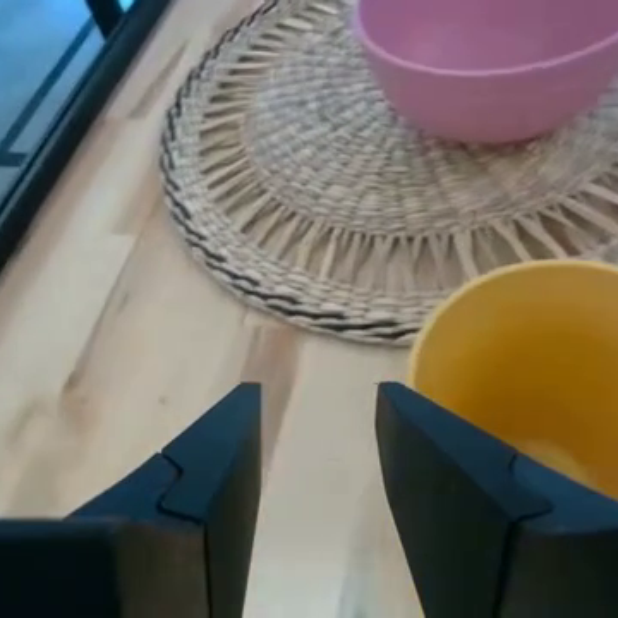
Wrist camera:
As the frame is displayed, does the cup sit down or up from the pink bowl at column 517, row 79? Down
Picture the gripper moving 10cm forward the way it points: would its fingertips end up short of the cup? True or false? False
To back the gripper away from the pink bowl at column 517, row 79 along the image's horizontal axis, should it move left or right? Left
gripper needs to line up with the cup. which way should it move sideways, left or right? Right
